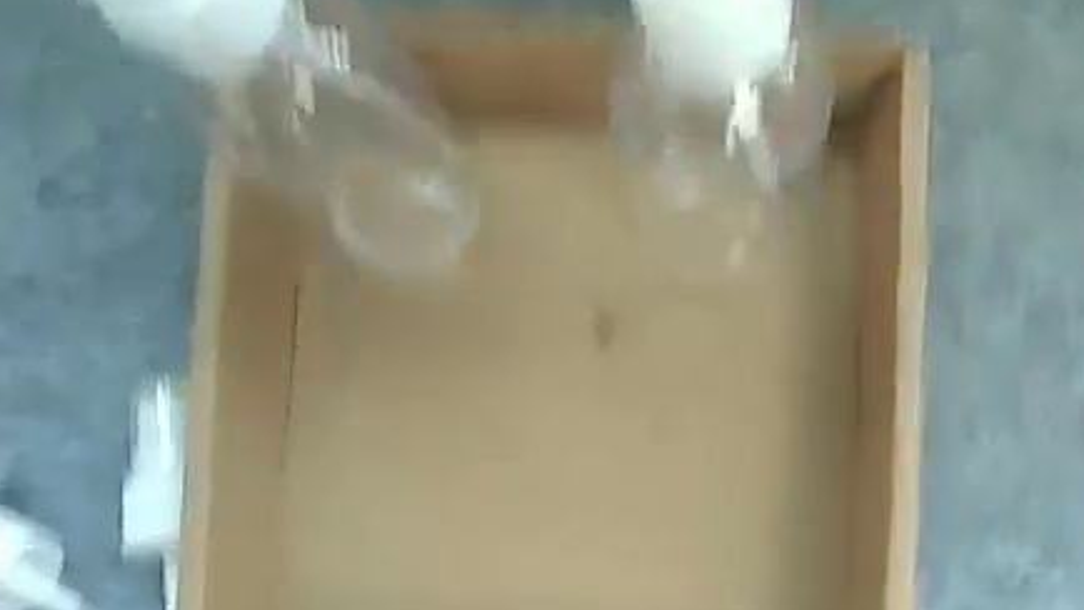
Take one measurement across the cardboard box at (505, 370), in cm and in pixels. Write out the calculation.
True size ≈ 15.2 cm
Endpoints: (195, 350), (920, 397)
Apparent size = sqrt((920 - 195)^2 + (397 - 350)^2) = 727 px
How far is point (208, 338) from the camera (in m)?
0.238
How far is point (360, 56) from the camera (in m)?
0.205
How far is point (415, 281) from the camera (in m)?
0.278
